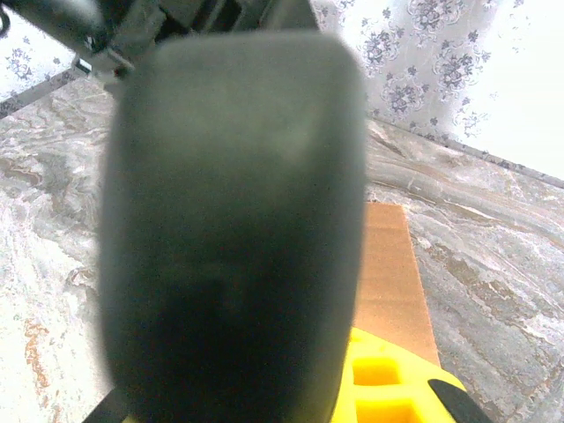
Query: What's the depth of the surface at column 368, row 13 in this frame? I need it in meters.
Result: roughly 0.48 m
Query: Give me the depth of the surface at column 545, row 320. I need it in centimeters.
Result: roughly 35 cm
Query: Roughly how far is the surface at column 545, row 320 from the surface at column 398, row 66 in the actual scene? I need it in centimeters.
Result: roughly 38 cm
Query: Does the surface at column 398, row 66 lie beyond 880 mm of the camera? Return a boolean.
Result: false
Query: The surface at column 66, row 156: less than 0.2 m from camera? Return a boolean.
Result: false
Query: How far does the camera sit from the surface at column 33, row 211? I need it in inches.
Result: roughly 16 in
